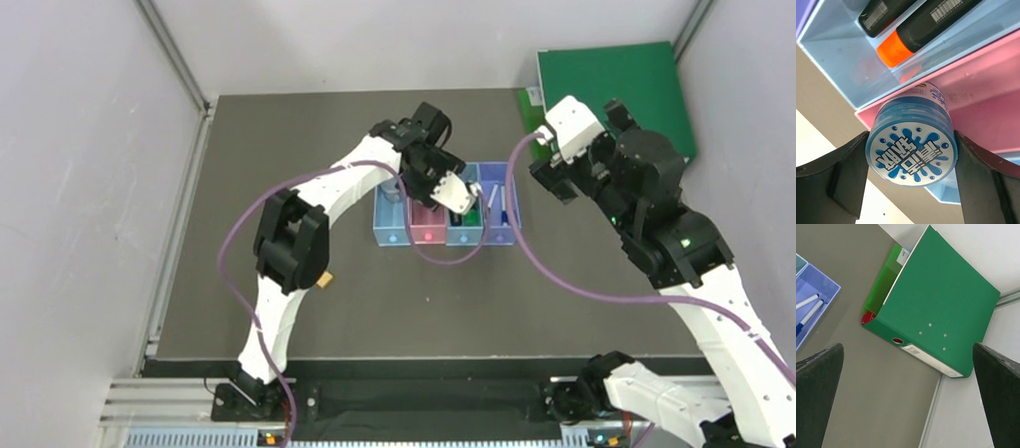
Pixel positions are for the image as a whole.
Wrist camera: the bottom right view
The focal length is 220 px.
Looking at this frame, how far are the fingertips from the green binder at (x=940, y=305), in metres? About 0.416m straight-line.
